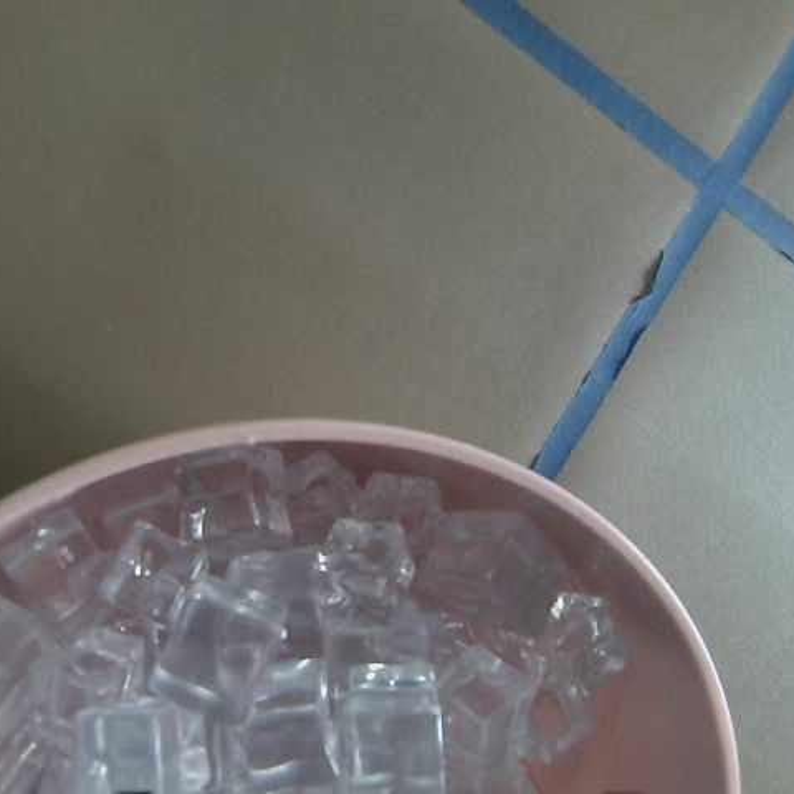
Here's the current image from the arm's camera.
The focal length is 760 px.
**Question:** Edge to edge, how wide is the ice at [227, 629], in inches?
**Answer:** 0.9

